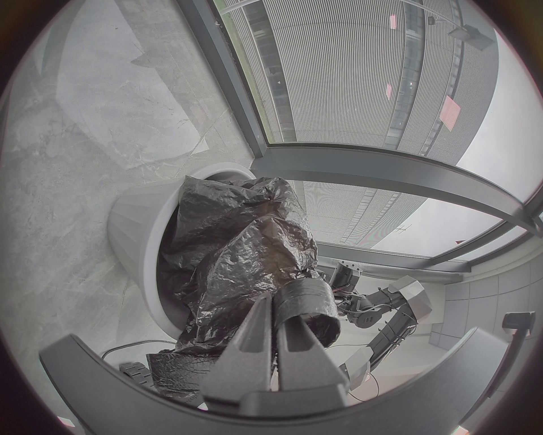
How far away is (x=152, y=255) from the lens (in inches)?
3.20

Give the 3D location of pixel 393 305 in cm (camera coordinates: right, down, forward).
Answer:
(27.6, 19.6, 24.2)

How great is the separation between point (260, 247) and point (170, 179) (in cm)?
32.0

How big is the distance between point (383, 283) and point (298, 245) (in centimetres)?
249.8

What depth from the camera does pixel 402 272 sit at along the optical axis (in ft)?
4.975

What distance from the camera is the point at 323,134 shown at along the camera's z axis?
51.0 centimetres

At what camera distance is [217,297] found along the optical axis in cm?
8.5

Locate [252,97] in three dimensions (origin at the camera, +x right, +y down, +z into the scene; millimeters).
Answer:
(-67, -441, 439)

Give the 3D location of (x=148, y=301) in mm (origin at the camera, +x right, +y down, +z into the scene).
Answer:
(-88, 59, 76)

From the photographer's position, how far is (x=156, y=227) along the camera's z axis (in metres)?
0.086

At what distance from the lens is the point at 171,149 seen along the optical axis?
0.903 feet

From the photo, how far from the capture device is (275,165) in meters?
0.584

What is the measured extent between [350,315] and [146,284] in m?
0.366

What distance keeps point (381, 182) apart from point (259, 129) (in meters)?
0.520

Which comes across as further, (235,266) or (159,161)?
(159,161)

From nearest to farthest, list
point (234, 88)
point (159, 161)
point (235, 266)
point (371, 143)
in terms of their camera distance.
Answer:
1. point (235, 266)
2. point (159, 161)
3. point (234, 88)
4. point (371, 143)

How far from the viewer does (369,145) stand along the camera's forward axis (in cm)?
47.8

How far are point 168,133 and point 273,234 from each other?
34.4 centimetres

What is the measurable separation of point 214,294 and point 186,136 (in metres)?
0.378

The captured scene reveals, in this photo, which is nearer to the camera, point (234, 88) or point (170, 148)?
point (170, 148)

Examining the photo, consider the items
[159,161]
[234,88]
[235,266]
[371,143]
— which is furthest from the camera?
[371,143]

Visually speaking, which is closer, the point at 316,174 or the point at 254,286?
the point at 254,286

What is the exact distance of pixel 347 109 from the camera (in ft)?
1.265
